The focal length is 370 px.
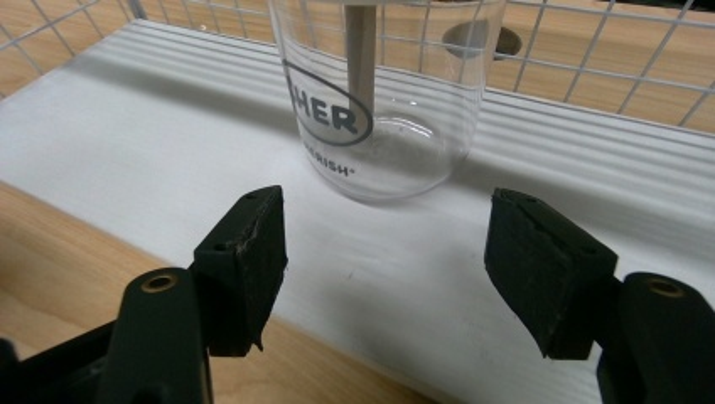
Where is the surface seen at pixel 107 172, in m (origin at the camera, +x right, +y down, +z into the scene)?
(-0.123, -0.014, 0.179)

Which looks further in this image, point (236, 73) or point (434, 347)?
point (236, 73)

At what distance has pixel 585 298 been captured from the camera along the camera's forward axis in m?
0.070

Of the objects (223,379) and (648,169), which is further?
(648,169)

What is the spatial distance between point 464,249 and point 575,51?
0.189m

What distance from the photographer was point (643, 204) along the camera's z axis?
0.145 metres

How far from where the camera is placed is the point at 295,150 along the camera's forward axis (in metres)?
0.178

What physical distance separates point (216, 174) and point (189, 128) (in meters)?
0.041

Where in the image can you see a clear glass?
(383, 93)

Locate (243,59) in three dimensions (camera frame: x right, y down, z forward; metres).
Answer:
(-0.072, -0.090, 0.232)

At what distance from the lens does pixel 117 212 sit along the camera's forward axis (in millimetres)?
163

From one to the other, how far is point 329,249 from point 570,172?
109mm

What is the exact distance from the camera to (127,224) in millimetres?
158

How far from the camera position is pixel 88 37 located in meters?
0.298

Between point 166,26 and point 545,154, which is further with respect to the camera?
point 166,26

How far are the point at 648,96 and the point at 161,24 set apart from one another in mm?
329

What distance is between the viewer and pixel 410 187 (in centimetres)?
14.2

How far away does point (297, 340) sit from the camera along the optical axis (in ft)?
0.452
